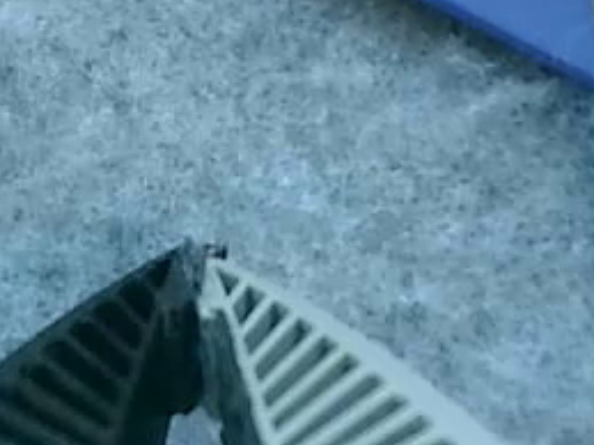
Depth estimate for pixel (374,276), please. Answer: Approx. 13.1cm
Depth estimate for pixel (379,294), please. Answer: Approx. 13.1cm
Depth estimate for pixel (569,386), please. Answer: Approx. 12.8cm
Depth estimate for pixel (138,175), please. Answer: Approx. 13.5cm
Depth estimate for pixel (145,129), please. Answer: Approx. 13.4cm
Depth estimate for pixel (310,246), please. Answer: Approx. 13.2cm
